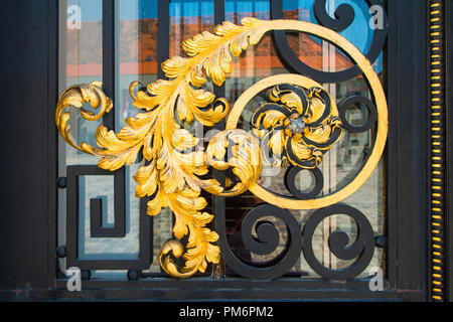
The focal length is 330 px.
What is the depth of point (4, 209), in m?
0.518
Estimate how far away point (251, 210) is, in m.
0.524
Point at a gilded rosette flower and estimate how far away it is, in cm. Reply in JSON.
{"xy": [297, 126], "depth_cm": 51.0}
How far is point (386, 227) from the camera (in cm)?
52.9
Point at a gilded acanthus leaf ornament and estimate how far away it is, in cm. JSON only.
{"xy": [182, 148], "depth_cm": 51.6}
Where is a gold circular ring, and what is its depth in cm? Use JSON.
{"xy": [309, 84], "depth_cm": 51.6}
